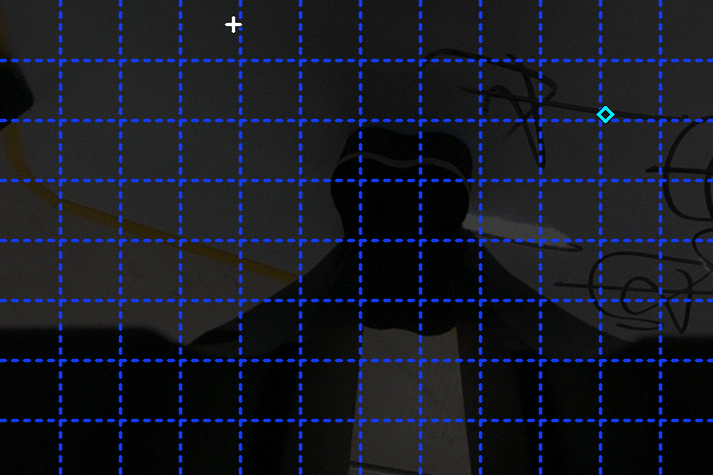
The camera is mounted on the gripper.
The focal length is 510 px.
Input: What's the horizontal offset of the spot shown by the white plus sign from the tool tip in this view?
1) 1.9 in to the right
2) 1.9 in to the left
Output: 2) 1.9 in to the left
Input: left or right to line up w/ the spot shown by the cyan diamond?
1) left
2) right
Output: 2) right
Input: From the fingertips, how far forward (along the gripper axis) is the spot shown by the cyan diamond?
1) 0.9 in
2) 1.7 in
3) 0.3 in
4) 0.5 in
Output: 1) 0.9 in
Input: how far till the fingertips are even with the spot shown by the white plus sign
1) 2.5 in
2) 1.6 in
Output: 2) 1.6 in
